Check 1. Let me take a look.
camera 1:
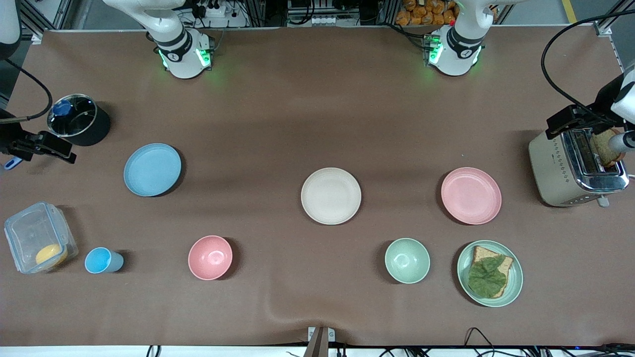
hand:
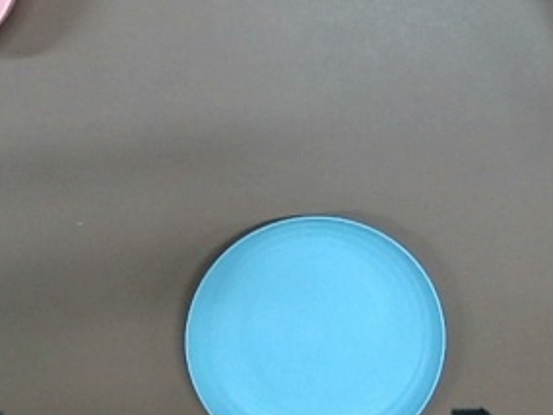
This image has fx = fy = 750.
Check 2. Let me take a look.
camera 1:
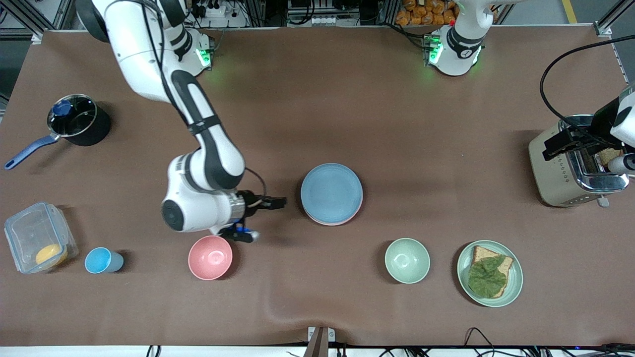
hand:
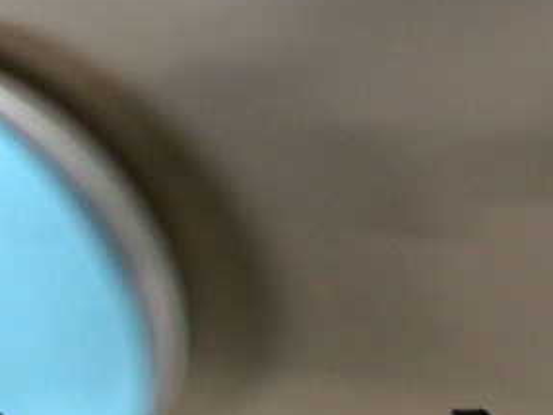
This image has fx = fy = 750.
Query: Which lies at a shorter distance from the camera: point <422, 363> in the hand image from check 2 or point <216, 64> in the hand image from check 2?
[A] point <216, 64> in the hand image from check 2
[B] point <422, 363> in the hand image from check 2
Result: A
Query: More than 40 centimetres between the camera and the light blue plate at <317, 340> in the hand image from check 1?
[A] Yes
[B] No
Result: A
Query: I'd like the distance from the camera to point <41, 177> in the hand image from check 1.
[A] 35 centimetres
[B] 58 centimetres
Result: B
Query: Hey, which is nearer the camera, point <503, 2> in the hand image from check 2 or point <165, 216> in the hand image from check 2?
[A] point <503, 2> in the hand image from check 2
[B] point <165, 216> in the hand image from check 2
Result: A
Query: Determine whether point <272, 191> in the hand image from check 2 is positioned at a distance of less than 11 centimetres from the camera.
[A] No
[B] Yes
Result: A
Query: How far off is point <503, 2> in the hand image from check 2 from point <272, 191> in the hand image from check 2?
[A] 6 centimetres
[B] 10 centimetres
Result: B
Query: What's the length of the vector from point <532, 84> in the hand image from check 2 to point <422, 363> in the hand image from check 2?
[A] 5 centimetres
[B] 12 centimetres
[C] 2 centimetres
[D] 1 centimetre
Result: B
